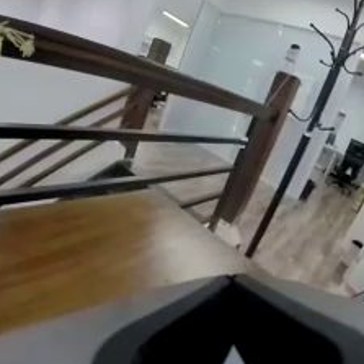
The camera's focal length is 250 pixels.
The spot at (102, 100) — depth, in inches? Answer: 87.1 in
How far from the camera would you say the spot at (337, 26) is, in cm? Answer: 246.5 cm
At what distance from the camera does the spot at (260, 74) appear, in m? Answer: 3.365 m
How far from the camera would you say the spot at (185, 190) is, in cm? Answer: 249.4 cm
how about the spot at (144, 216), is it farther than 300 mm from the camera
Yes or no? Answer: yes
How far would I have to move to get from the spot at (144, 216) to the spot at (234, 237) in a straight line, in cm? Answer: 141.5 cm
